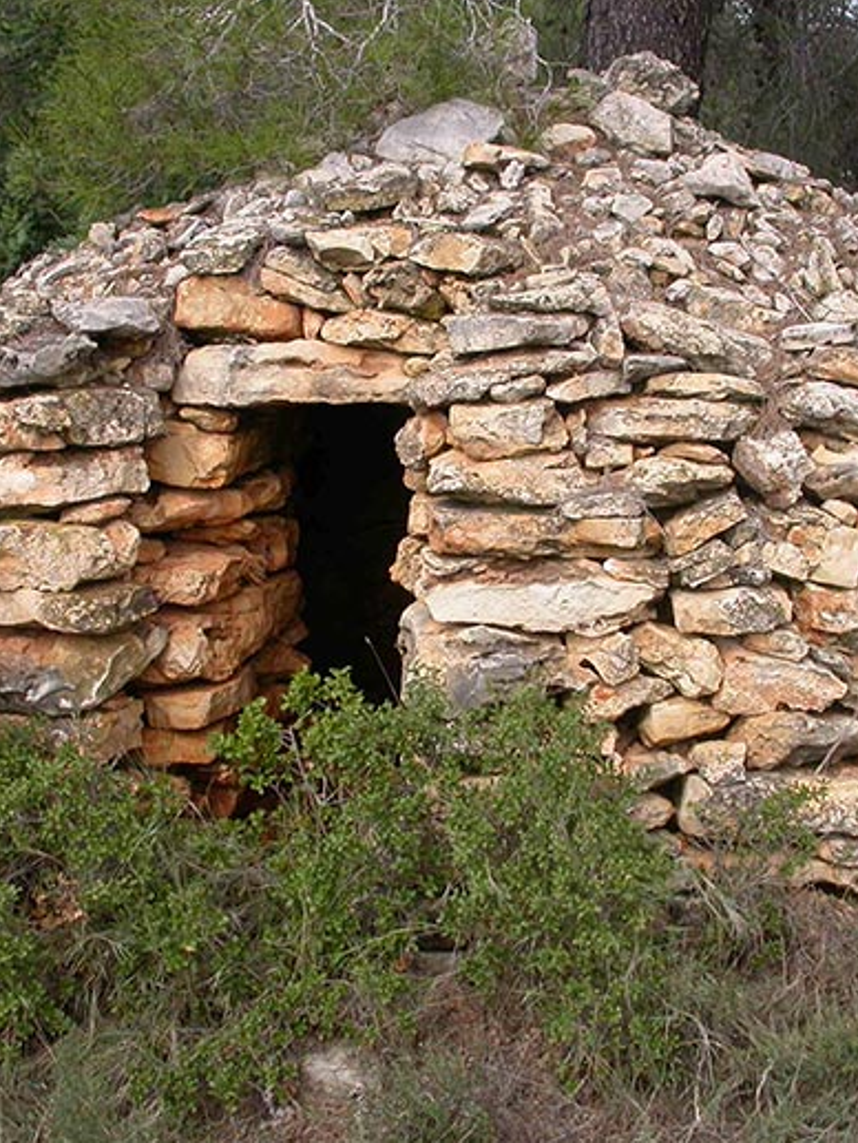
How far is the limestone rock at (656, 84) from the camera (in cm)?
509.8
